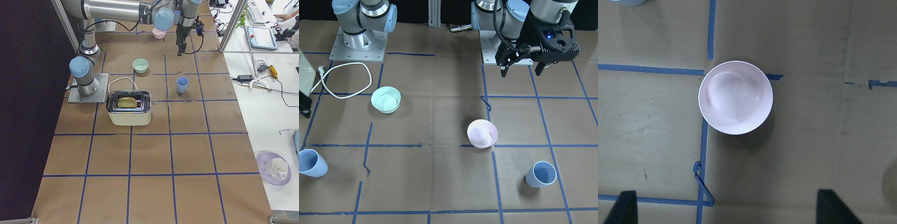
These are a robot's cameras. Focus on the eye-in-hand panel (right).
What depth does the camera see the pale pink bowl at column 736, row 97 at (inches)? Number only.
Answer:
20.1
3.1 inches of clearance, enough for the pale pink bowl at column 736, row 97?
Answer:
Nope
